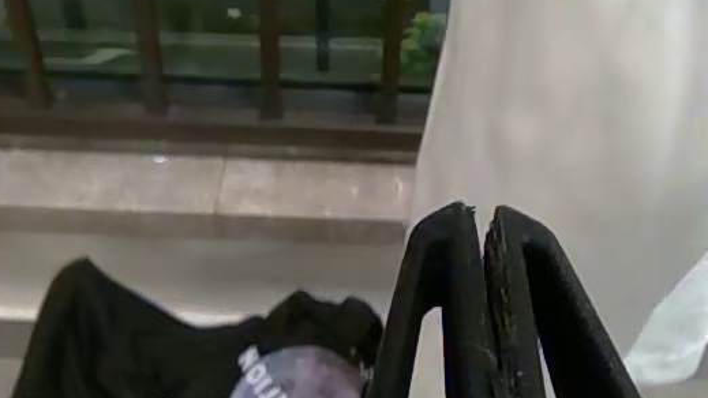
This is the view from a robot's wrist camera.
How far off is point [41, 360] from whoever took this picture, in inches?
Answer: 26.9 in from the camera.
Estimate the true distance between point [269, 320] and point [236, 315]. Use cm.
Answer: About 36.2 cm, straight-line.
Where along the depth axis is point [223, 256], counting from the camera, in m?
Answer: 1.017 m.
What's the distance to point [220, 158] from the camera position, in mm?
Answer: 993 mm or so.
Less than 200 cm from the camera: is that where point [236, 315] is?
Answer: yes
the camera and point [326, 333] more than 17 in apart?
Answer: yes
